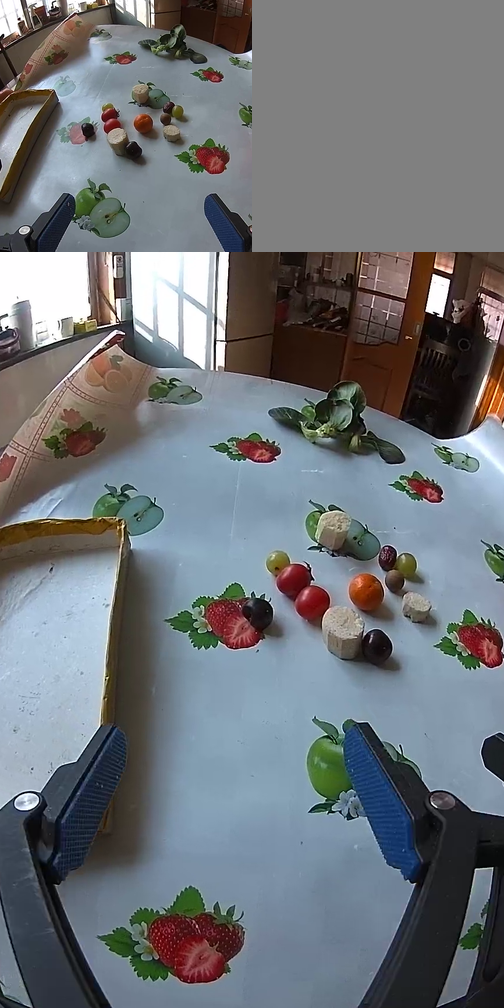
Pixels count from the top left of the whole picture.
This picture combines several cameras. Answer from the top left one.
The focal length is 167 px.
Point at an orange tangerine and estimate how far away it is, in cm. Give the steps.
Pixel: (143, 123)
Opposite edges: (140, 113), (146, 133)
Span in pixels = sqrt((146 - 140)**2 + (133 - 113)**2) = 21 px
True span ~ 3.7 cm
Distance from the camera = focal length * true span / span in pixels = 167 * 3.7 / 21 = 29.4 cm
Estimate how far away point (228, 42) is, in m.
1.714
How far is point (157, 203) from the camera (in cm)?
22.3
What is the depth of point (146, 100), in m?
0.357
